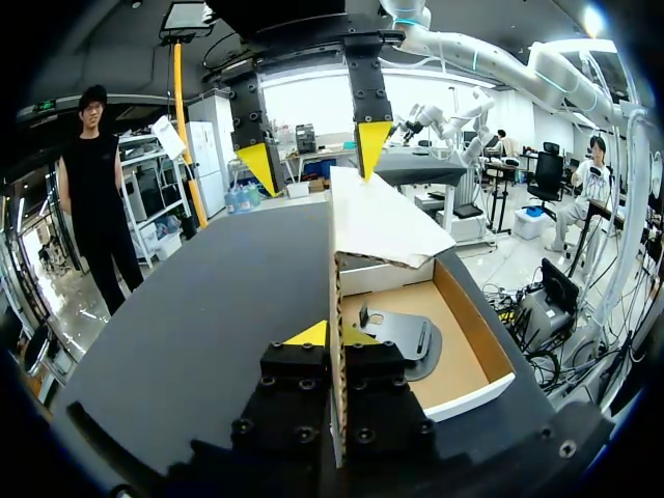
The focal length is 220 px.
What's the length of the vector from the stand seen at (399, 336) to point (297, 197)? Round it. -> roughly 402 centimeters
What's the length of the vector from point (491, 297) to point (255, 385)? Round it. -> roughly 150 centimeters
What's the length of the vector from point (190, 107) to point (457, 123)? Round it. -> roughly 516 centimeters
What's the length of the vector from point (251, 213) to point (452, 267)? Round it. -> roughly 64 centimeters
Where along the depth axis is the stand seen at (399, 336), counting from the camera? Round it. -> 19 centimeters or so.
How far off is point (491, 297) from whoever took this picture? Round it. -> Looks like 115 centimeters.
